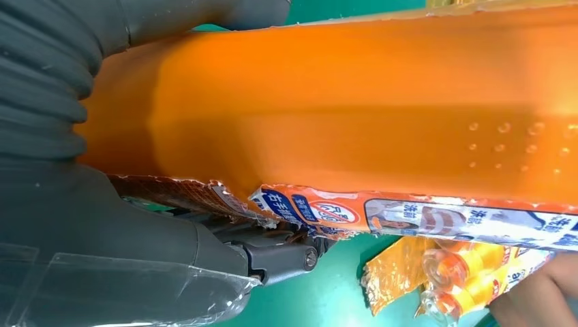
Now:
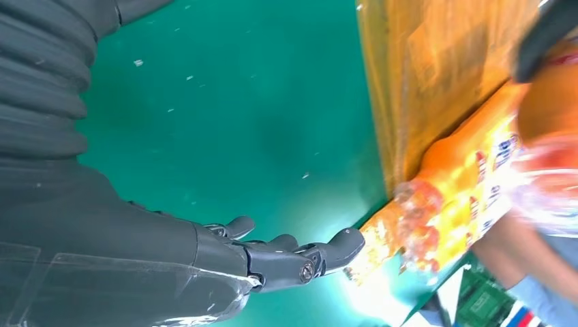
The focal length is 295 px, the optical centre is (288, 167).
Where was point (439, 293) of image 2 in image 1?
out of view
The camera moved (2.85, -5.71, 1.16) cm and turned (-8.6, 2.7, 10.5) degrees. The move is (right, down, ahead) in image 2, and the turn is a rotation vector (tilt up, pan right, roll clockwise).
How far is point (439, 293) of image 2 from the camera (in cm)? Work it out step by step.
Match in image 1: out of view, so can't triangulate
Estimated depth ≈ 68.7 cm
